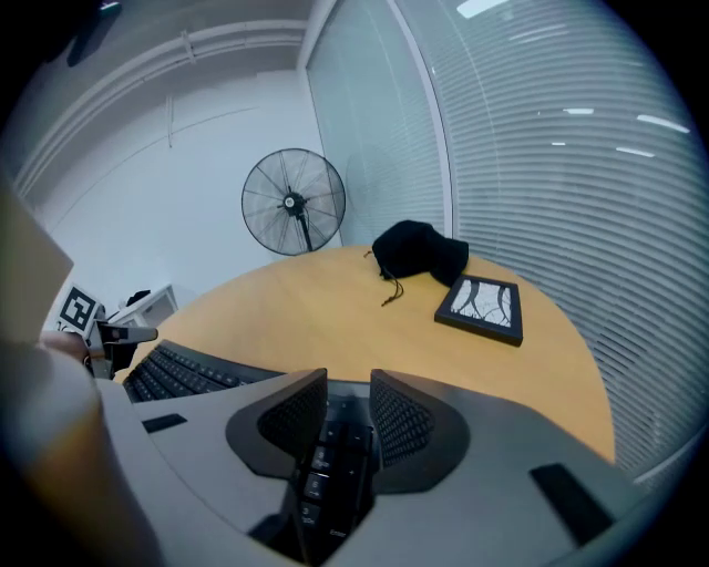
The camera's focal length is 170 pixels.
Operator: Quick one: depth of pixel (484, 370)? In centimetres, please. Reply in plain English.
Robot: 12.4 centimetres, roughly.
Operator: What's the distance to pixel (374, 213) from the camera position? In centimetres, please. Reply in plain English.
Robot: About 86.1 centimetres.
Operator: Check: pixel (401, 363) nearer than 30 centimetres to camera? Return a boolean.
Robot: true
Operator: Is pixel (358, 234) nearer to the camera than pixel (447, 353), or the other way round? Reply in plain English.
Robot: Going with pixel (447, 353).
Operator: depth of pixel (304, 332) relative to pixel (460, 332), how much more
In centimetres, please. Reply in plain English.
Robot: Close to 6.2 centimetres.
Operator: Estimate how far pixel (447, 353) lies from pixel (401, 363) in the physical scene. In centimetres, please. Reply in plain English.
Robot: That's roughly 4.9 centimetres.
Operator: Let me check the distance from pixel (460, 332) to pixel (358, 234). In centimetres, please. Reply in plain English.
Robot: Straight line: 101.7 centimetres.
